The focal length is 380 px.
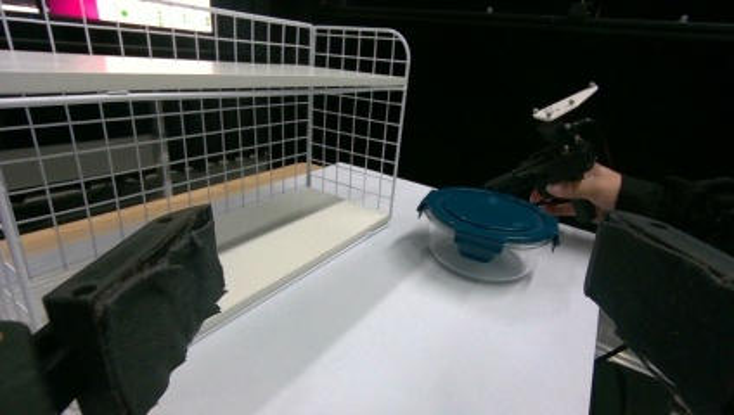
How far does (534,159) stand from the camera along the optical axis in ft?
1.680

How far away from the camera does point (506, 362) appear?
0.307 meters

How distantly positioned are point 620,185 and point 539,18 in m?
0.810

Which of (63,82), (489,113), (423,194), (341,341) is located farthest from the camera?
(489,113)

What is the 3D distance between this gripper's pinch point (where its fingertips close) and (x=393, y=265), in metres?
0.327

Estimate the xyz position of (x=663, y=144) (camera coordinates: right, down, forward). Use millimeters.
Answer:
(785, -168, 986)

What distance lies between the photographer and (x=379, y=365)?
291 mm

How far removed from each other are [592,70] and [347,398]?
44.12 inches

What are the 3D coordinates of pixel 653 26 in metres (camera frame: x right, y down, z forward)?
(0.724, -0.458, 0.942)

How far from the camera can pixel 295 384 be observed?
0.875 ft

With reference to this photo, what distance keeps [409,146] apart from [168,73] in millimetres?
1170

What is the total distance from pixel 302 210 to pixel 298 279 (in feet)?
0.486

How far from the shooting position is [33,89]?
0.173 metres

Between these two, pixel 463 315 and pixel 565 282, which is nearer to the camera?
pixel 463 315

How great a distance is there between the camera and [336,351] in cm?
30.1

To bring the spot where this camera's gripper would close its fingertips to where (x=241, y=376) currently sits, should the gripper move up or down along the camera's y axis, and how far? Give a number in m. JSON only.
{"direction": "down", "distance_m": 0.114}

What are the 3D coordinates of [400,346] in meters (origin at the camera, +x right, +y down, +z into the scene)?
(0.028, 0.116, 0.313)

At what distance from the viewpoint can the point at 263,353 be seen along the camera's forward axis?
291 millimetres

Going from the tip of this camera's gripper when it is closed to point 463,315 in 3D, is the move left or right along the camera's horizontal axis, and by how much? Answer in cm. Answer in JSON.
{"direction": "right", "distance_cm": 8.2}

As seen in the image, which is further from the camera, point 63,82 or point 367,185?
point 367,185

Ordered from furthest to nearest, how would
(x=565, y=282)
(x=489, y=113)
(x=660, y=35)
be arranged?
(x=489, y=113)
(x=660, y=35)
(x=565, y=282)

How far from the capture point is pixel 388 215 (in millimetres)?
527

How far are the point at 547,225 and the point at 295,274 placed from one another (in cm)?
28.2

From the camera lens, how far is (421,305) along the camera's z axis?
1.207 feet

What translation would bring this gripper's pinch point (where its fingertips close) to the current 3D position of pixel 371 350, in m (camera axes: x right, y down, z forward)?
(-0.006, 0.109, 0.192)

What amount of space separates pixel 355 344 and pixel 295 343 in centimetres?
4.9

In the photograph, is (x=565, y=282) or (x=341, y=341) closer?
(x=341, y=341)
